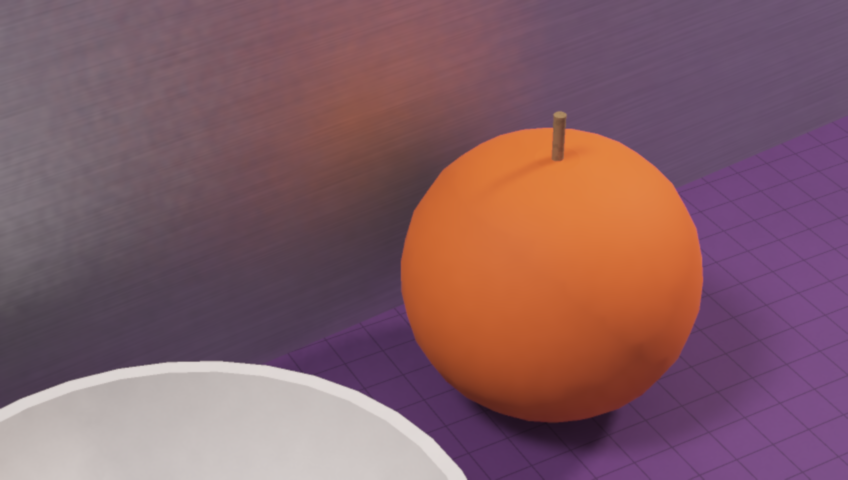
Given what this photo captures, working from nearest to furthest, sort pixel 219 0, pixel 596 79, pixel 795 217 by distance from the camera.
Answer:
1. pixel 219 0
2. pixel 596 79
3. pixel 795 217

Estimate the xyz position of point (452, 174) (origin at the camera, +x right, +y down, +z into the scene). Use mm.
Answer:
(6, -13, 337)

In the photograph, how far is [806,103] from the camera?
17.30 inches

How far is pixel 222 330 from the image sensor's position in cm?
35.5

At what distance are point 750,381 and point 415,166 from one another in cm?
8.8

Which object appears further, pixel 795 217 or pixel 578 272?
pixel 795 217

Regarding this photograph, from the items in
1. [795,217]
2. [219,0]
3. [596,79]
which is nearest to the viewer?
[219,0]

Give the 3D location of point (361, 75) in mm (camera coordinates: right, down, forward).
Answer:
(-13, -34, 343)

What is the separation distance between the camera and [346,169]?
353 millimetres

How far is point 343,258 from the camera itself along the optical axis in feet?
1.202

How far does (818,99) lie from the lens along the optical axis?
0.442 m

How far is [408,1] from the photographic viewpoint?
0.340m

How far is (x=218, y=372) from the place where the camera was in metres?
0.311

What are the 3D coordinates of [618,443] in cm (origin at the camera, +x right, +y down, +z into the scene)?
(4.1, 4.3, 34.7)

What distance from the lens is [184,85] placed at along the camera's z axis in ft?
1.042

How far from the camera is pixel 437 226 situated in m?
0.329

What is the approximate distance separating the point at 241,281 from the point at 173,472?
5.2 centimetres

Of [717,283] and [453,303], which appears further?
[717,283]

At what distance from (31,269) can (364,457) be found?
7.4cm

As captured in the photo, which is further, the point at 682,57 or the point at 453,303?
the point at 682,57

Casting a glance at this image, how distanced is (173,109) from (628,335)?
98 mm

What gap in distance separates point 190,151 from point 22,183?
0.115ft

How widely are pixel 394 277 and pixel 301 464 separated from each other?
0.076 m
